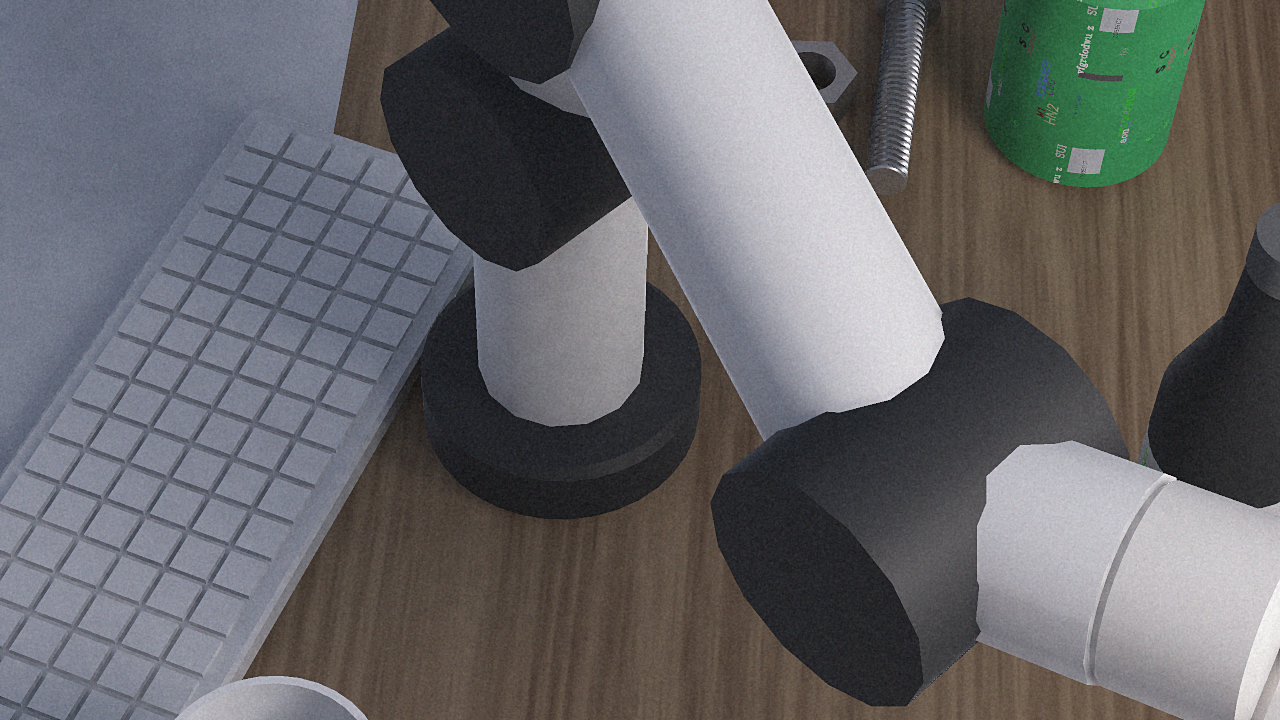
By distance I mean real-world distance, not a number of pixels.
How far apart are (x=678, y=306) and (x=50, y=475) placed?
0.902 ft

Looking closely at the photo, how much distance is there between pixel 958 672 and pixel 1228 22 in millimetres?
391

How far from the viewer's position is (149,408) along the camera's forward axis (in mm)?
1058

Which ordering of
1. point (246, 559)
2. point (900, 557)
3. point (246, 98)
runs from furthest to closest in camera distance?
point (246, 98)
point (246, 559)
point (900, 557)

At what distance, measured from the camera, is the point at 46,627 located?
99.4 cm

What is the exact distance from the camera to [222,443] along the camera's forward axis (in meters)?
1.048

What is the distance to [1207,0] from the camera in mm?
1238

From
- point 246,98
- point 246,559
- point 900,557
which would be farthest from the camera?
point 246,98

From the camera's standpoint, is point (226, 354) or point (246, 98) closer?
point (226, 354)

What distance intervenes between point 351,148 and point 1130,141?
0.345 meters

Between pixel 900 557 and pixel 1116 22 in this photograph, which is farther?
pixel 1116 22

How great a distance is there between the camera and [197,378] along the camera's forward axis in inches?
42.03

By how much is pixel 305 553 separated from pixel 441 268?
0.493 ft

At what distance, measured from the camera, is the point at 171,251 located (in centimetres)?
110.9

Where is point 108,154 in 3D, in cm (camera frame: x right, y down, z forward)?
(-24.0, -9.3, 116.5)

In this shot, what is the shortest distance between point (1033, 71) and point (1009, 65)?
0.018 meters

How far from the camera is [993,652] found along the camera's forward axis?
3.331 feet

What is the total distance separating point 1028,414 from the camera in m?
0.764

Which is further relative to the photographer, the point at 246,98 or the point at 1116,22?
the point at 246,98

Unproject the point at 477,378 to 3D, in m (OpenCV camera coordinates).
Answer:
(-0.066, 0.008, 1.048)

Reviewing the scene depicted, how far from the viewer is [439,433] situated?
1.043m

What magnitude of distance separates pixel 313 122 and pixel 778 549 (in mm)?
476

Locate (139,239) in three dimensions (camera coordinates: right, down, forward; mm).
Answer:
(-220, -53, 1135)
